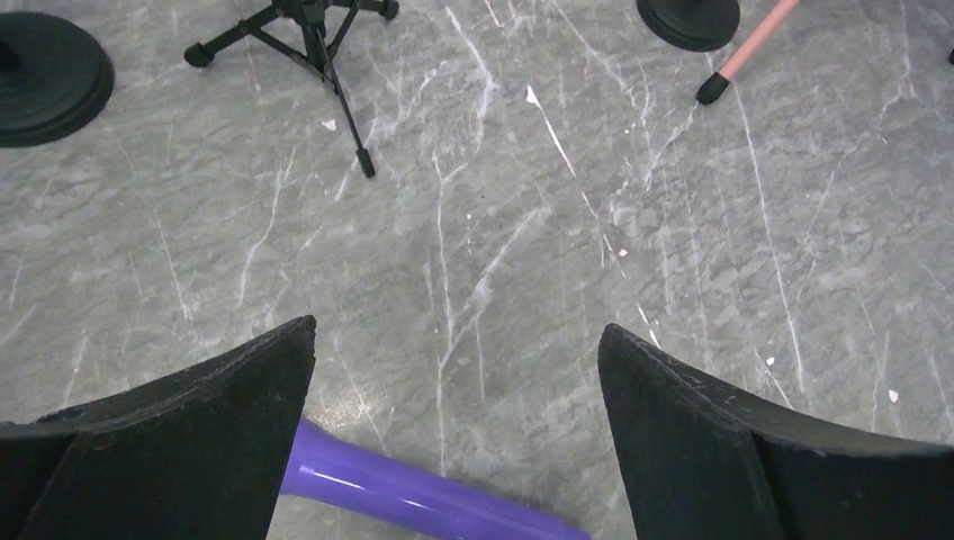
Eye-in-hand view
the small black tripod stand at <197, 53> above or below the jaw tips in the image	above
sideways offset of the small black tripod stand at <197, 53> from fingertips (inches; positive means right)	-8.6
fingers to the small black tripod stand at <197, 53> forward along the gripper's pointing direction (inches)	11.5
